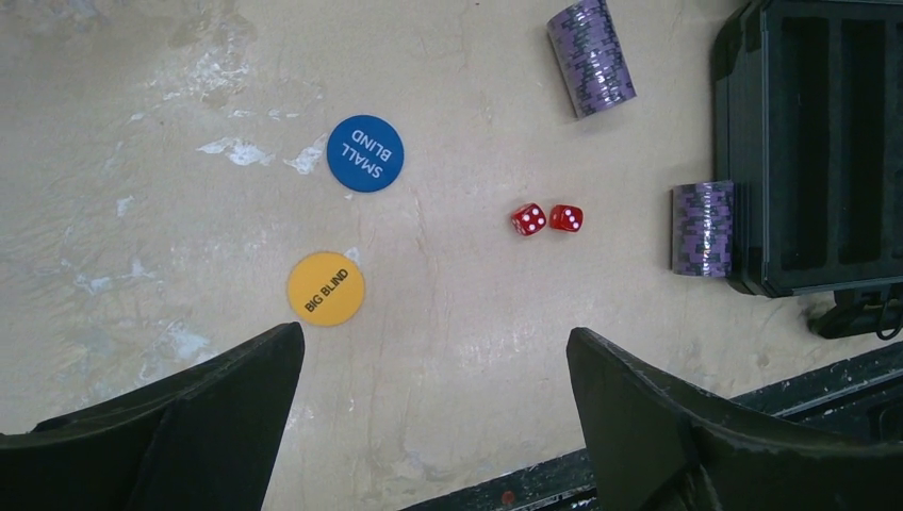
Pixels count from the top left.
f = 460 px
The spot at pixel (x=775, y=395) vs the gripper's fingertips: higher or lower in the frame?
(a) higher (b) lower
b
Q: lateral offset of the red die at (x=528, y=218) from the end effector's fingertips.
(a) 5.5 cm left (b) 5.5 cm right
b
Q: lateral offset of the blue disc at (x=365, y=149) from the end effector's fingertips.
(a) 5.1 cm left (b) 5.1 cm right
a
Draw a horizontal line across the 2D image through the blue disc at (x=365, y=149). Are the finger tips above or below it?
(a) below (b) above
a
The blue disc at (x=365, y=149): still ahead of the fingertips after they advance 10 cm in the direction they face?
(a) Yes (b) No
a
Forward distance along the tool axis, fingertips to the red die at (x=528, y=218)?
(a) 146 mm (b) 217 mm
a
